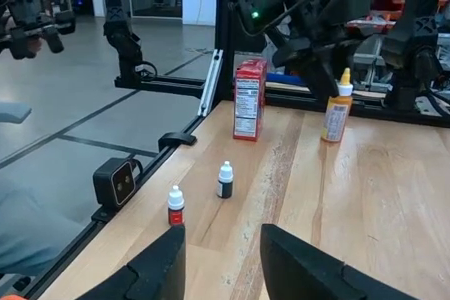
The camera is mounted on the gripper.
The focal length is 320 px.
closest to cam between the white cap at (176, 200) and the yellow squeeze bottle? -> white cap
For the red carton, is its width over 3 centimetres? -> yes
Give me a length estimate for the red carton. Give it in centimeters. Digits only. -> 13
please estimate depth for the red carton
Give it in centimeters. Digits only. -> 50
